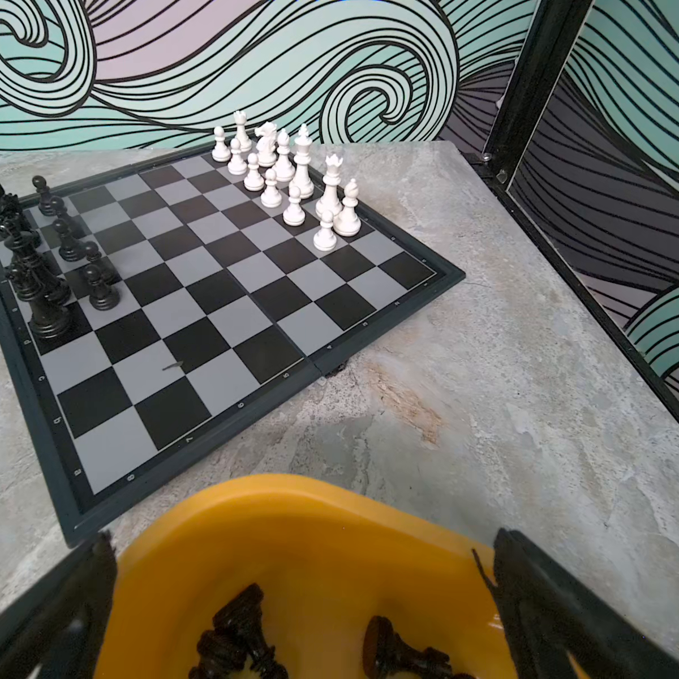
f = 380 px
Input: For the shortest reach from an image edge to the black pawn at pixel column 47, row 196, should the arm enter from the right or left edge?
Output: left
Input: Nudging the black pawn at pixel column 47, row 196 sideways with fingers on its right side in the camera's view: away from the gripper or toward the gripper?
Output: away from the gripper
